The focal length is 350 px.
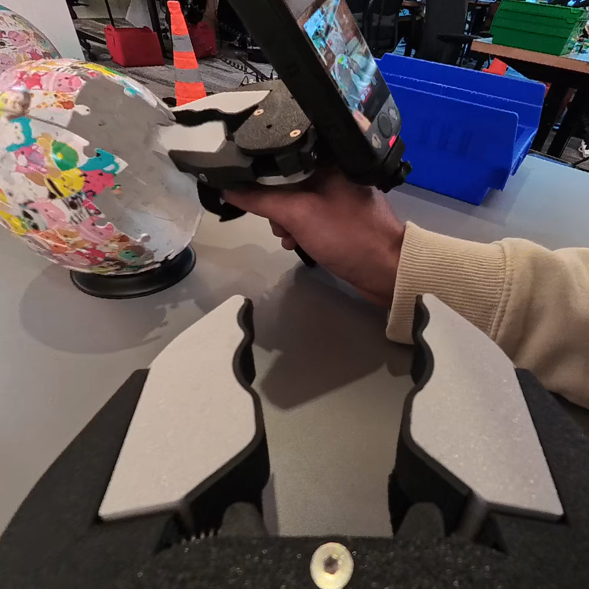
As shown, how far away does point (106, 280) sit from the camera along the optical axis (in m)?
0.28

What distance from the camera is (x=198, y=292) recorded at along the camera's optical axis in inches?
11.09

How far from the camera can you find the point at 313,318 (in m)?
0.26

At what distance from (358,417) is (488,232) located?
10.95 inches

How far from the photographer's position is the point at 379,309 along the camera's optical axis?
27.0 centimetres

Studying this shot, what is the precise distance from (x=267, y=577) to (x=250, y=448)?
0.03 meters

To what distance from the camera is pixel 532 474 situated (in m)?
0.06

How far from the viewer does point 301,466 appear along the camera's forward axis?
0.17 meters

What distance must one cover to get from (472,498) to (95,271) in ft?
0.84

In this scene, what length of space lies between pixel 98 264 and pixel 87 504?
20.4cm

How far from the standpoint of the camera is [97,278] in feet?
0.92

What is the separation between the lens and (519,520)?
0.05 metres

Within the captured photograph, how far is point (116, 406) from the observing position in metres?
0.08

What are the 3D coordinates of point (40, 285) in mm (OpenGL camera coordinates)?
(-184, 4, -286)

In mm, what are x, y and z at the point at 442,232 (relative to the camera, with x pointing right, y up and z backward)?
(158, 63, -361)

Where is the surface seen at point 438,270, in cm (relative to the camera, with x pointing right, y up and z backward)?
(8.7, 1.3, -20.3)

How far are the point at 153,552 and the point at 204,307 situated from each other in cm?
22.1

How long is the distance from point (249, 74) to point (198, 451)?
14.710 feet
